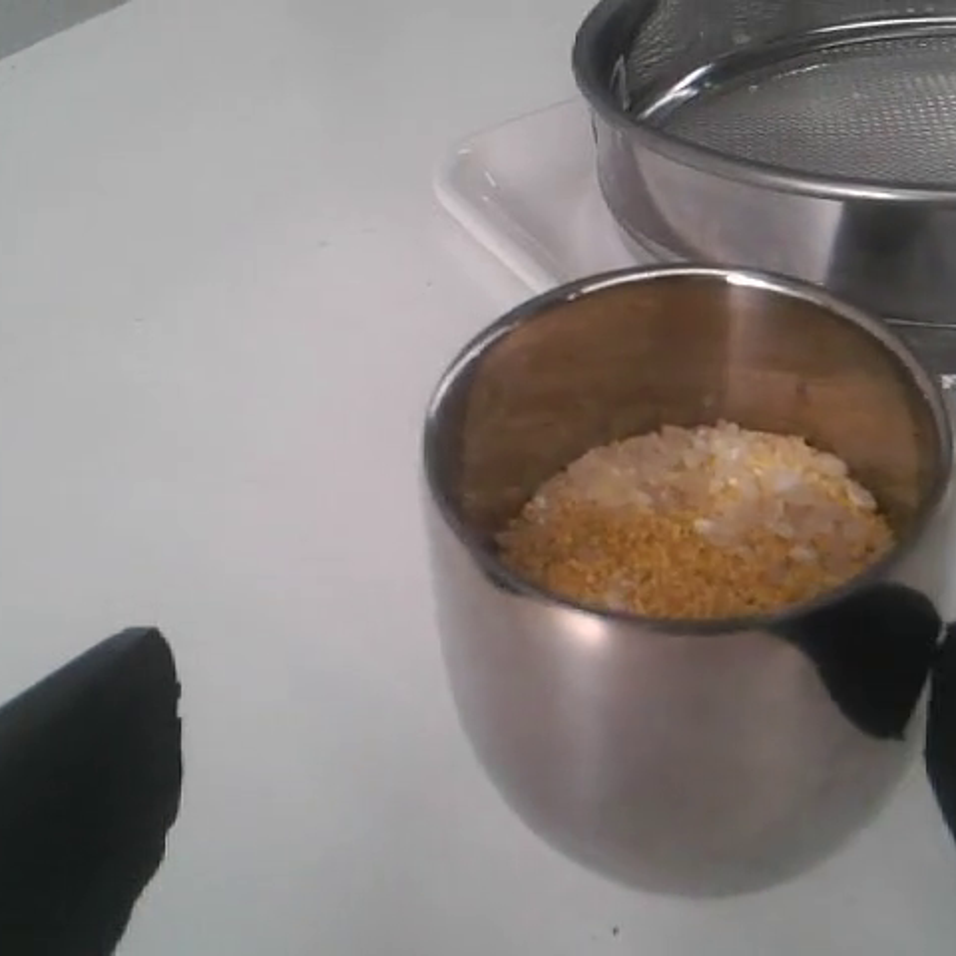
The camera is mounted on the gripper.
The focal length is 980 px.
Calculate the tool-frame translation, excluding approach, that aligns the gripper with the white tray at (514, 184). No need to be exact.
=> 1 centimetre left / 4 centimetres up
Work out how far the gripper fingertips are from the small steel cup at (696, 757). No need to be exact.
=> 2 centimetres
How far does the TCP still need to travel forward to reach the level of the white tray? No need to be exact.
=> 23 centimetres
